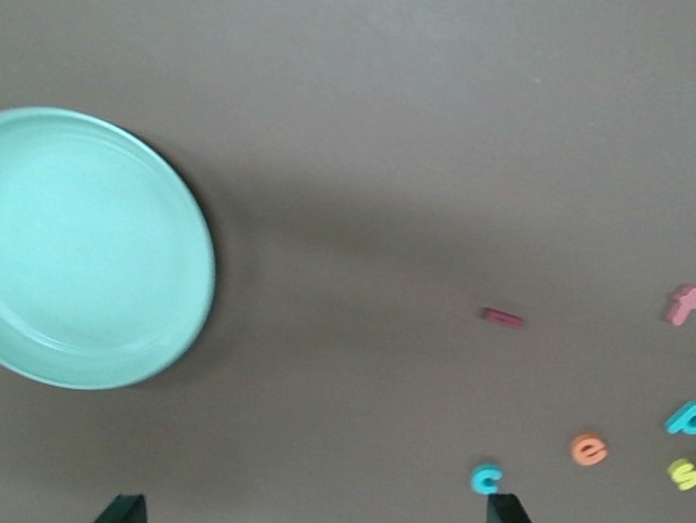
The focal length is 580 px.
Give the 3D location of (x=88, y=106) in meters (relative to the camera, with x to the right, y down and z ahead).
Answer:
(-0.174, -0.104, 0.391)

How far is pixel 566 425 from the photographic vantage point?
45.6 centimetres

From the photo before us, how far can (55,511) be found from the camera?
1.590 ft

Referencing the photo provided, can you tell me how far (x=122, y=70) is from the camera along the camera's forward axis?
0.38 m

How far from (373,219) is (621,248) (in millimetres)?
182

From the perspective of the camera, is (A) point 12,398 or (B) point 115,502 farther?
(A) point 12,398

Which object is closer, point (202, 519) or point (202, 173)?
point (202, 173)

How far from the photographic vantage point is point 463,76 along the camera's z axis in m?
0.38

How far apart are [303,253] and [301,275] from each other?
17 mm

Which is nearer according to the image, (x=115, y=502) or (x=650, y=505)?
(x=115, y=502)

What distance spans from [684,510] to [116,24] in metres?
0.58

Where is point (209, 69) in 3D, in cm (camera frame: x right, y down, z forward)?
(-9.0, -12.6, 38.4)

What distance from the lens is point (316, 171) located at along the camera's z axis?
402 millimetres

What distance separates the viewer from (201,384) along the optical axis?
448mm

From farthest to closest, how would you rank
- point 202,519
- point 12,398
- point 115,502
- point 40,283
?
1. point 202,519
2. point 12,398
3. point 40,283
4. point 115,502

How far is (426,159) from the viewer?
399 mm

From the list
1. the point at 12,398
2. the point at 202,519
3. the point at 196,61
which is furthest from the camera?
the point at 202,519

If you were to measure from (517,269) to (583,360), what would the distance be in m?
0.09

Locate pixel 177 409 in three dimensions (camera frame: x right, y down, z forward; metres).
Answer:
(-0.136, 0.118, 0.455)

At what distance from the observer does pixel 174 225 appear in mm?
405

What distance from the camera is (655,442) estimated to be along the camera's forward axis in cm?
46.0

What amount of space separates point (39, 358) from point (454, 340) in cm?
31.0

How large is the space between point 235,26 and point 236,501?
370mm
